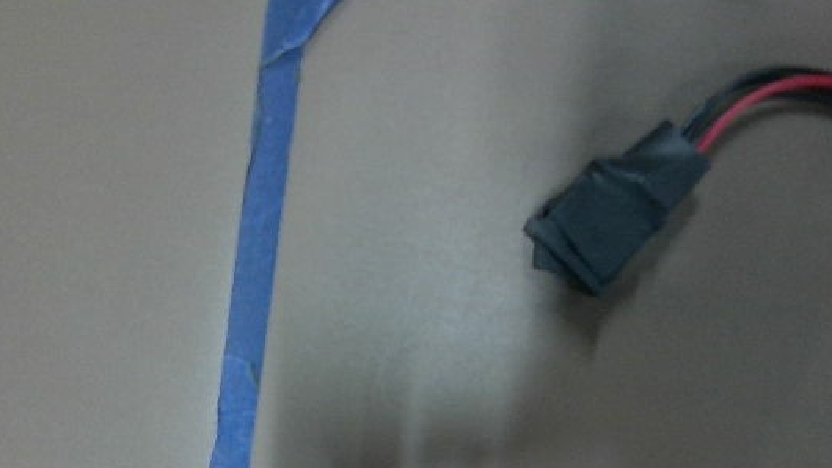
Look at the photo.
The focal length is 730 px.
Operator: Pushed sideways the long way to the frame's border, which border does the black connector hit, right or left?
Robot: left
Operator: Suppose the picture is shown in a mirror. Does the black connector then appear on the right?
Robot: no
